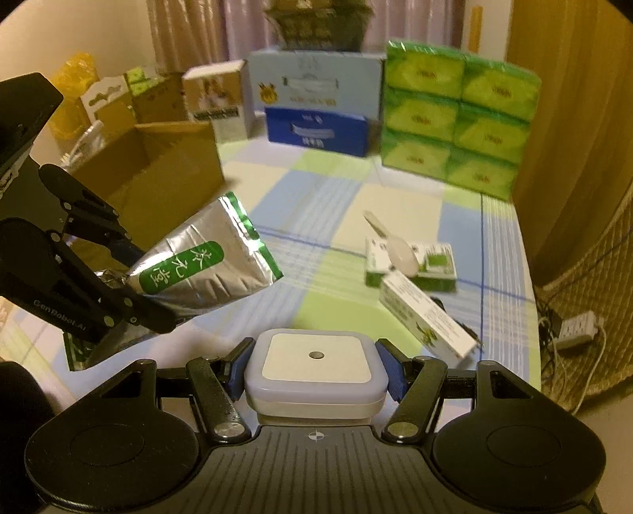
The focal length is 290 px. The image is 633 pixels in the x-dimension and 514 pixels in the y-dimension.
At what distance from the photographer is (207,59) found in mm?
1351

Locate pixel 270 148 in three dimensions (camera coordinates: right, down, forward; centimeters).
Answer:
(-10.0, -27.1, 60.3)

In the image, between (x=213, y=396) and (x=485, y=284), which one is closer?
(x=213, y=396)

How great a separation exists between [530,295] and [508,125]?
0.278m

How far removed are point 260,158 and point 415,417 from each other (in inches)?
23.56

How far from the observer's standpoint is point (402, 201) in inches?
18.65

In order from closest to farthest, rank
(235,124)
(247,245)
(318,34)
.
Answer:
1. (247,245)
2. (318,34)
3. (235,124)

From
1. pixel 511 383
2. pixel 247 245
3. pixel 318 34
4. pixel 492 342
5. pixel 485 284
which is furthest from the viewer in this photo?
pixel 318 34

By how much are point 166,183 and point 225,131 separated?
0.311 meters

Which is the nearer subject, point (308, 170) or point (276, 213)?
point (276, 213)

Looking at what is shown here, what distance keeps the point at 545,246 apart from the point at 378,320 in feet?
2.545

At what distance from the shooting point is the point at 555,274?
771 mm

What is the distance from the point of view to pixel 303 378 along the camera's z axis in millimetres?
98

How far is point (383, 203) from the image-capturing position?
0.471m

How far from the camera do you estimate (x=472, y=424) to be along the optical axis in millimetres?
54

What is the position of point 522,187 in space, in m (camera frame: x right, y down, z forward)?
(0.565, -0.233, 0.641)

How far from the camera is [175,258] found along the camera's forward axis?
0.187 metres

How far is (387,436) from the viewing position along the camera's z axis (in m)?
0.056

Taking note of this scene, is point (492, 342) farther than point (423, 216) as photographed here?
No

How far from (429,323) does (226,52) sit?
1.789m

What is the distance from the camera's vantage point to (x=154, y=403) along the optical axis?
0.202ft

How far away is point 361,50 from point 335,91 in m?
0.104

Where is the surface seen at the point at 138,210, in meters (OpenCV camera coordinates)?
(-0.237, -0.083, 0.338)
